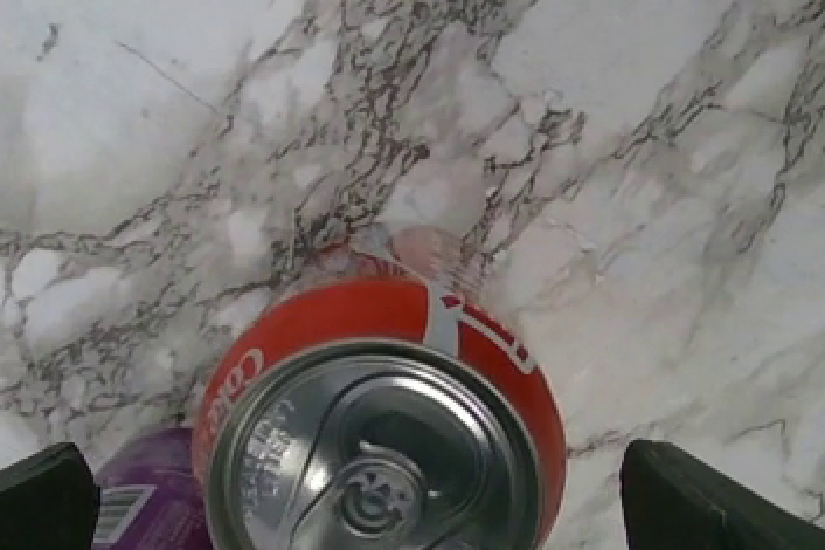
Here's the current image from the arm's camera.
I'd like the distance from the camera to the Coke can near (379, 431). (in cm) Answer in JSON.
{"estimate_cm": 14.3}
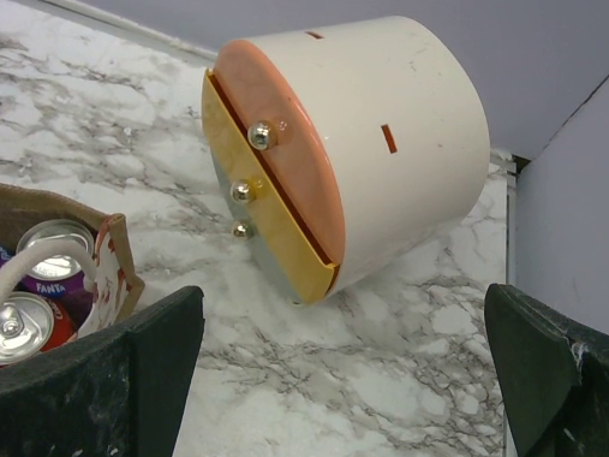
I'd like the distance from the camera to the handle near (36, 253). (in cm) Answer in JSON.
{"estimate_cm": 24.3}
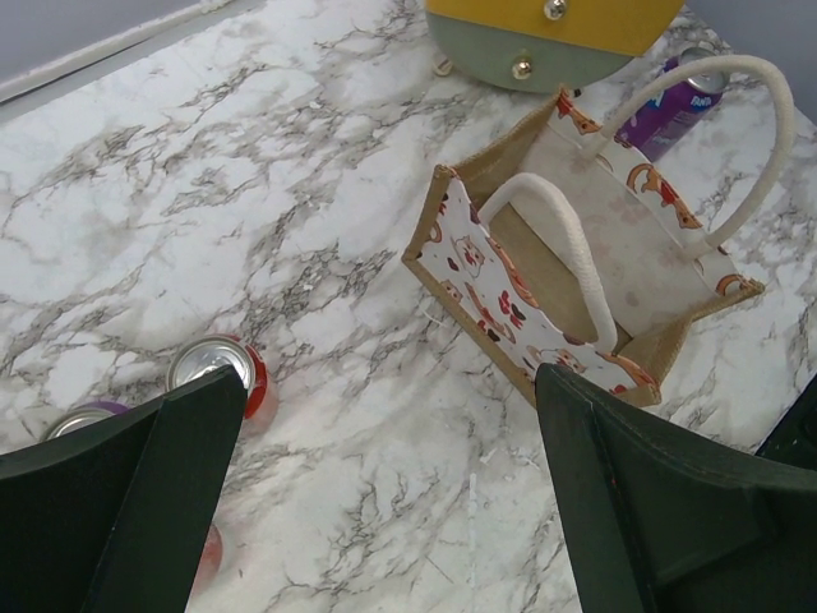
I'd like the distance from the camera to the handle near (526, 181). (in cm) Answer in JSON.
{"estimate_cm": 25.8}
